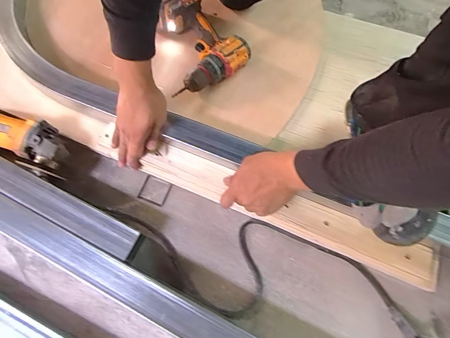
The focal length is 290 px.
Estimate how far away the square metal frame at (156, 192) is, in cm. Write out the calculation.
Edges: (141, 185), (167, 197)
Physical size: about 5.3 cm
Size in pixels = sqrt((167 - 141)^2 + (197 - 185)^2) = 29 px
Distance = focal length * physical size / size in pixels = 290 * 5.3 / 29 = 53.0 cm
